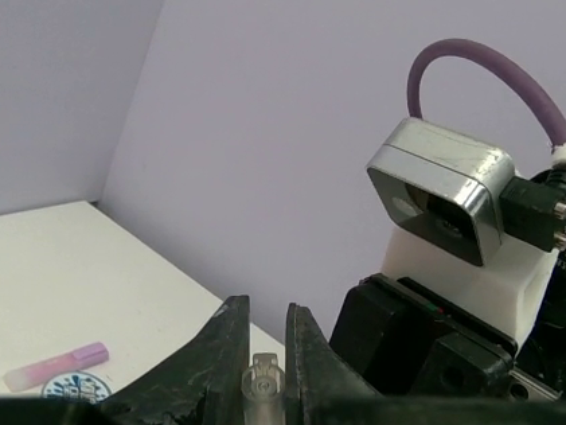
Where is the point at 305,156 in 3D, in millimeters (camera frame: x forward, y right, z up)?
(781, 33, 80)

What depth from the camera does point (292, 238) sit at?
813mm

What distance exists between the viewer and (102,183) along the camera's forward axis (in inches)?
37.67

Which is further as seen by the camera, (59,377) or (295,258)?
(295,258)

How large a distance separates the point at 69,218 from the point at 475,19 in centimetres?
61.1

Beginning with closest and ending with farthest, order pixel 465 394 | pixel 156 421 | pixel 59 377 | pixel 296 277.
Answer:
pixel 156 421, pixel 465 394, pixel 59 377, pixel 296 277

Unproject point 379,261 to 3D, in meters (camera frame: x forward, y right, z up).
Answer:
(0.759, 0.140, -0.071)

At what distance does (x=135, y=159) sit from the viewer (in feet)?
3.018

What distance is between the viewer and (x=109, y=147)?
917 millimetres

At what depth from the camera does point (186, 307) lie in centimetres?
72.2

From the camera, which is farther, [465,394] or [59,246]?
[59,246]

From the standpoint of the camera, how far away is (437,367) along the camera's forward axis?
15.7cm

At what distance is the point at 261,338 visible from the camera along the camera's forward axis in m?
0.752

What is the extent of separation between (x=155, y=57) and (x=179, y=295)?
388mm

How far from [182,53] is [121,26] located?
0.318 feet

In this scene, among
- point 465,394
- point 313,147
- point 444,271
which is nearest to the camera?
point 465,394

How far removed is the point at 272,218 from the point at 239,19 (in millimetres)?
293

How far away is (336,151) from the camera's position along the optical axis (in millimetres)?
759

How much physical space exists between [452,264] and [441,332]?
2.4 centimetres

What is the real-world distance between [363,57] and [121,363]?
0.493m

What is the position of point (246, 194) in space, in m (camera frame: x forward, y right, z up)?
(0.836, -0.057, 0.027)

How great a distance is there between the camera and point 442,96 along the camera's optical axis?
0.682 m
